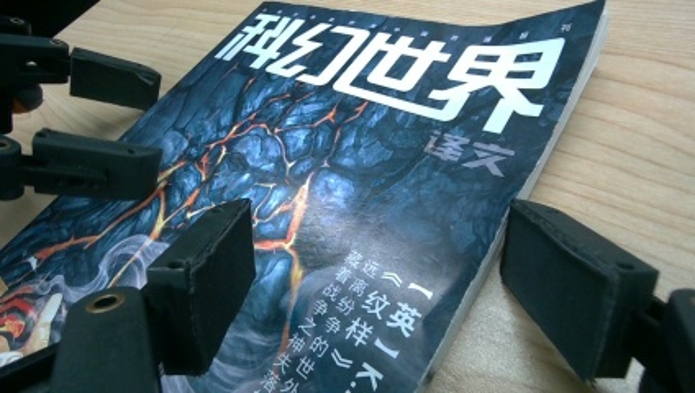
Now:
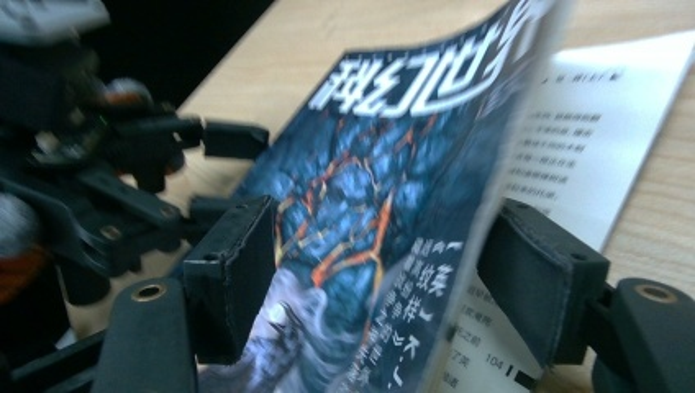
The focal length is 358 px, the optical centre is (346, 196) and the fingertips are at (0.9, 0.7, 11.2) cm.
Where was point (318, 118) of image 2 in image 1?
[225, 72]
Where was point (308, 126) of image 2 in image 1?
[212, 80]
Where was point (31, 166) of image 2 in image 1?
out of view
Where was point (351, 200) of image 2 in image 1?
[256, 172]
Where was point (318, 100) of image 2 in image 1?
[226, 50]
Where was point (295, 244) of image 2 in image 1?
[182, 214]
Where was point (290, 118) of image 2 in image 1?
[191, 67]
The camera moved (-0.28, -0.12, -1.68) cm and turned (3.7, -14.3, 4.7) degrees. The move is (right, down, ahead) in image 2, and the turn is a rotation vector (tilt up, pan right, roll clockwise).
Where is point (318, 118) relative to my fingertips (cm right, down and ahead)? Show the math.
In image 1: (225, 72)
Lens distortion: small
Corrected for the turn = (225, 72) rotated by (-3.7, 14.3, -4.7) degrees = (312, 109)
Shift in y = 109 - 118 = -9 px, too small to triangulate
Estimated depth ≈ 21.8 cm
Right of the camera = (x - centre x) · depth / focal length = (318 - 346) · 21.8 / 358 = -1.7 cm
Down from the camera = (y - centre y) · depth / focal length = (118 - 196) · 21.8 / 358 = -4.7 cm
From the fingertips = (right, down, depth) - fingertips = (-1.7, -4.7, 21.8) - (0.9, 0.7, 11.2) = (-2.6, -5.4, 10.6) cm
Would closing now pinch that exact spot? no
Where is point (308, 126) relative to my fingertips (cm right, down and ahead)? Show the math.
In image 1: (212, 80)
Lens distortion: small
Corrected for the turn = (212, 80) rotated by (-3.7, 14.3, -4.7) degrees = (301, 118)
Shift in y = 118 - 126 = -8 px, too small to triangulate
Estimated depth ≈ 21.8 cm
Right of the camera = (x - centre x) · depth / focal length = (308 - 346) · 21.8 / 358 = -2.3 cm
Down from the camera = (y - centre y) · depth / focal length = (126 - 196) · 21.8 / 358 = -4.3 cm
From the fingertips = (right, down, depth) - fingertips = (-2.3, -4.3, 21.8) - (0.9, 0.7, 11.2) = (-3.2, -5.0, 10.6) cm
Would closing now pinch that exact spot? no
